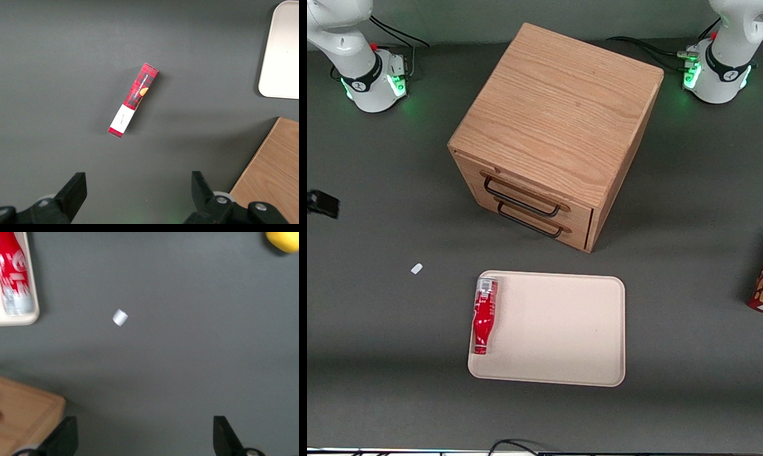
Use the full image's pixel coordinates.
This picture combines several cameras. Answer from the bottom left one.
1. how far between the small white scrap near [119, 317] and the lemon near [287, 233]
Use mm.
Best guess: 372 millimetres.
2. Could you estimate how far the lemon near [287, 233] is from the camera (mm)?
Depth: 423 millimetres.
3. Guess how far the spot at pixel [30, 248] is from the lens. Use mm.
480 millimetres.
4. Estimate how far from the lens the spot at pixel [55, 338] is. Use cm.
Depth: 53 centimetres.
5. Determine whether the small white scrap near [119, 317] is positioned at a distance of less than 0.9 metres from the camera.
yep
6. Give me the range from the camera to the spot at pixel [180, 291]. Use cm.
It's about 50 centimetres away.
